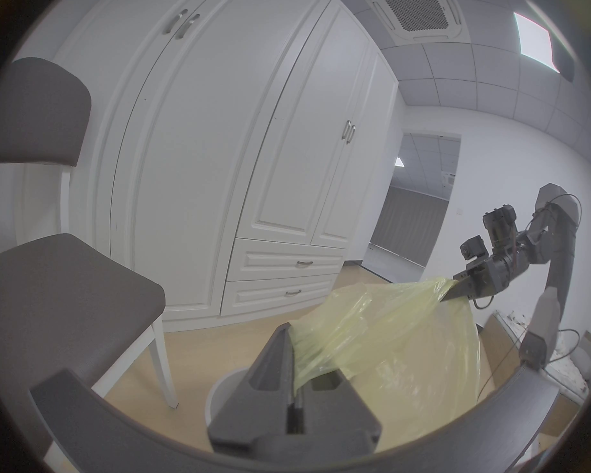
**Question:** How long would a straight line from the surface at (236, 91) to the surface at (159, 182) be (millimetres)? No need to be exact.
**Answer:** approximately 350 mm

**Question:** Which of the surface at (324, 162) or the surface at (423, 207) is the shorter distance from the camera?
**Answer:** the surface at (324, 162)

**Question:** What distance separates the surface at (361, 191) from the camera (millimetres)? No need to be exact.
**Answer:** approximately 974 mm

**Question:** whats closer to the camera the surface at (159, 182) or the surface at (183, 260)
**Answer:** the surface at (159, 182)

**Question:** Which one is deeper in the image, the surface at (236, 91) or the surface at (373, 278)?
**Answer:** the surface at (373, 278)

**Question:** Based on this photo, what's the distance between the surface at (361, 191) and the surface at (183, 260) (millimetres)? No need to be exact.
**Answer:** approximately 983 mm

**Question:** I need the actual distance from the surface at (373, 278) to the surface at (423, 207), not the on-screen one. In millimetres, please. No need to be exact.
**Answer:** approximately 4614 mm

